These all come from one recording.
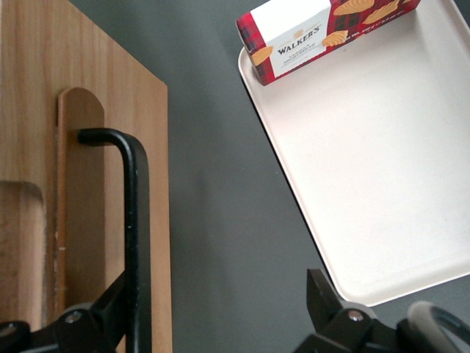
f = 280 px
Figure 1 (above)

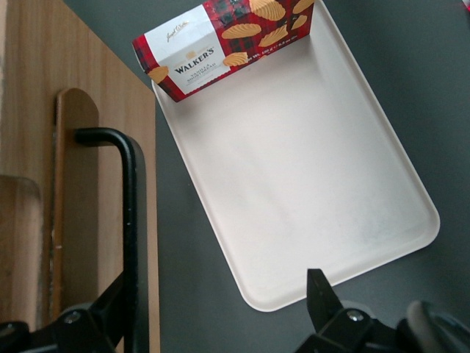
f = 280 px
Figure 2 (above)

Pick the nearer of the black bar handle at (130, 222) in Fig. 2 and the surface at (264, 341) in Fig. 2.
Closer: the black bar handle at (130, 222) in Fig. 2
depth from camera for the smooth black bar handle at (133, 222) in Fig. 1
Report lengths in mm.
Estimated at 127 millimeters.
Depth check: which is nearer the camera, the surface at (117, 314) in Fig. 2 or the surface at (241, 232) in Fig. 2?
I'd say the surface at (117, 314) in Fig. 2.
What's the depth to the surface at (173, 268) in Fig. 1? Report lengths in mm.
I'd say 418 millimeters.
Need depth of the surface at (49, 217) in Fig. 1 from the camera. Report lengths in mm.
132 millimeters or so.
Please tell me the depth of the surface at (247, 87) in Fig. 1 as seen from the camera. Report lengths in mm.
Roughly 392 millimeters.
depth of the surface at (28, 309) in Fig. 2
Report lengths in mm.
Looks like 120 millimeters.
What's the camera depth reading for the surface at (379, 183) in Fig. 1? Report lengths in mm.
It's roughly 360 millimeters from the lens.
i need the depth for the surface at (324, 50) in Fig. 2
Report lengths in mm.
The depth is 391 millimeters.
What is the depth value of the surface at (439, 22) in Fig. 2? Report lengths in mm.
374 millimeters or so.
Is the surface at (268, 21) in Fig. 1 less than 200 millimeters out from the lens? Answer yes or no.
no
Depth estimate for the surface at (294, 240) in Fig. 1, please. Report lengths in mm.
About 382 millimeters.
